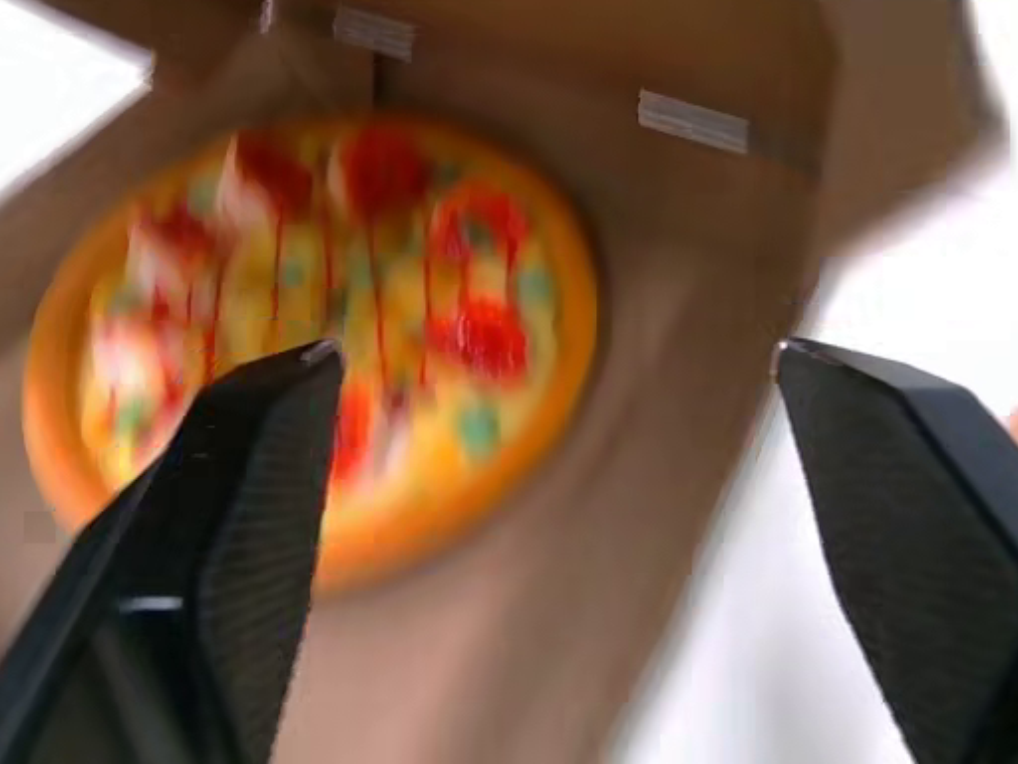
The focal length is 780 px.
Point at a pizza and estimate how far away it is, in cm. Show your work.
Position in the image: (378, 233)
Edges: (118, 243), (560, 427)
Size in pixels = √((560 − 118)² + (427 − 243)²) = 479 px
Actual size ≈ 14.3 cm
Depth = focal length × actual size / size in pixels = 780 × 14.3 / 479 = 23.3 cm
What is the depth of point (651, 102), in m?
0.230
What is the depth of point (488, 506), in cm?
20.8
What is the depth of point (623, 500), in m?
0.214
